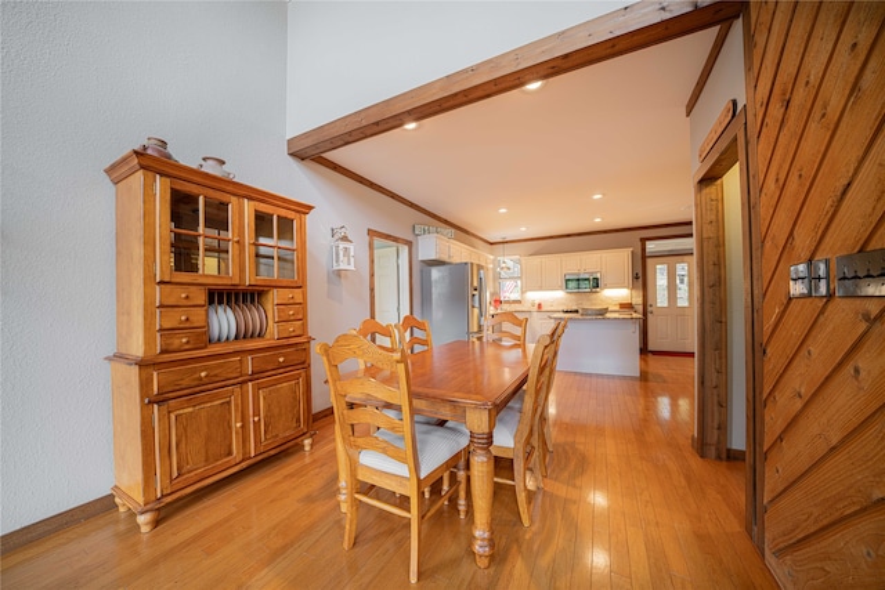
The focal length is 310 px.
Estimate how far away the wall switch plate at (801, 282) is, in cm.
112.1
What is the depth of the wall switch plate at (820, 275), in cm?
102.4
